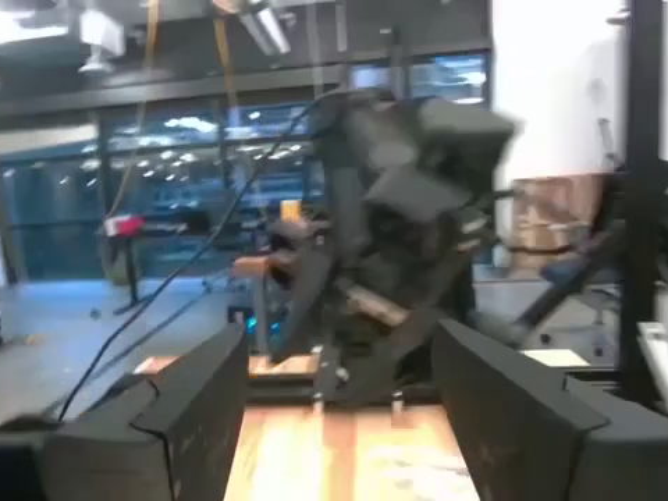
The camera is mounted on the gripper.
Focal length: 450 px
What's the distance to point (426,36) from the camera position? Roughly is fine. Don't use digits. Four hundred fourteen centimetres.
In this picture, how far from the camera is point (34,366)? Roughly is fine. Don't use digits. Three hundred fifteen centimetres.
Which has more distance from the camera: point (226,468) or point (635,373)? Point (635,373).
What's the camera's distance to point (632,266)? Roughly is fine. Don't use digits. Fifty-eight centimetres.
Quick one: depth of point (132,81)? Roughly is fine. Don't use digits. Four hundred thirty-three centimetres.
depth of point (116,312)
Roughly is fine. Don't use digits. Four hundred thirty-one centimetres.
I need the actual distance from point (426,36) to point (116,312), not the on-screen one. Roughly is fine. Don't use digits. Three hundred ninety-three centimetres.
